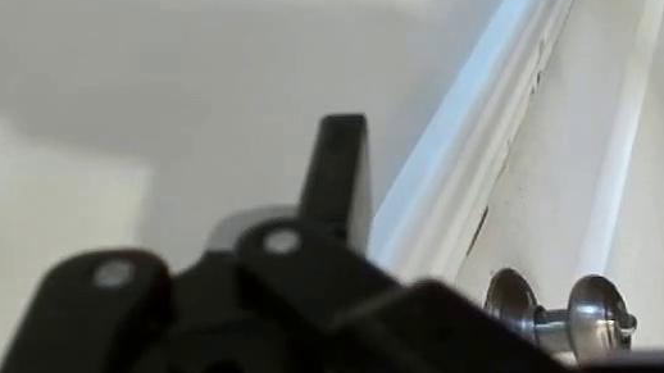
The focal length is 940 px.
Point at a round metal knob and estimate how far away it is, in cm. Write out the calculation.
Pixel: (586, 330)
Edges: (489, 290), (633, 331)
Span in the image = sqrt((633 - 489)^2 + (331 - 290)^2) = 150 px
Actual span ≈ 7.5 cm
Distance from the camera = focal length * actual span / span in the image = 940 * 7.5 / 150 = 47.0 cm
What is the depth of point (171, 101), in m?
0.285
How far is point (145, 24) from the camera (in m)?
0.283
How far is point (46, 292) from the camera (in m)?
0.103
